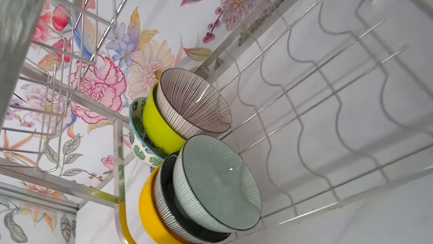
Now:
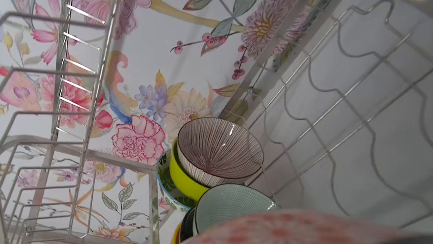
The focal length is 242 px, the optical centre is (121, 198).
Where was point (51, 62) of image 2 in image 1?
out of view
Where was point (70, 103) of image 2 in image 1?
hidden
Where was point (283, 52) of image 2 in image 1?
[252, 27]
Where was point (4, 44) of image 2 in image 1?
out of view
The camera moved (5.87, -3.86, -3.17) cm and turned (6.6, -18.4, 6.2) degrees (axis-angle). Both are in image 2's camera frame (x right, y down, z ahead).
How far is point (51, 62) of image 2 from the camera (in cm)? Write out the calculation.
Match in image 1: out of view, so can't triangulate
Depth by eye ≈ 44.5 cm
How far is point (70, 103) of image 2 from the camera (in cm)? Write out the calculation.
Match in image 1: hidden, so can't triangulate
Depth by eye ≈ 49.8 cm
